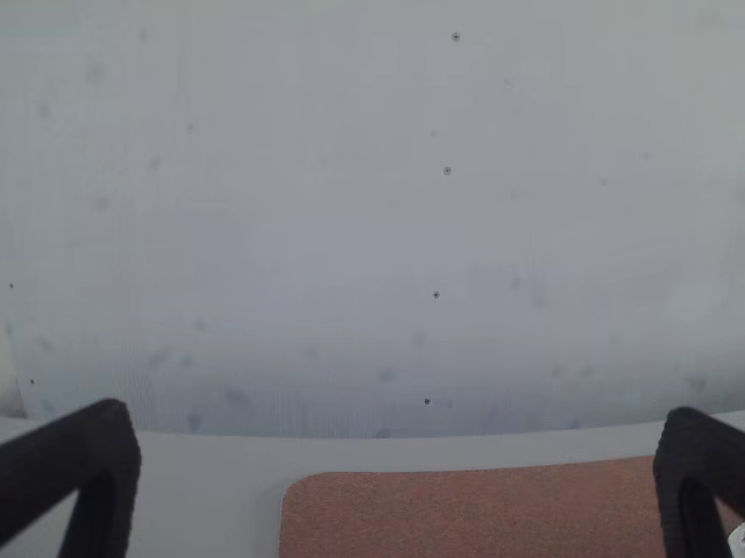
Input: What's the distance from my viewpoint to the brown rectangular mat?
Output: About 42.9 centimetres
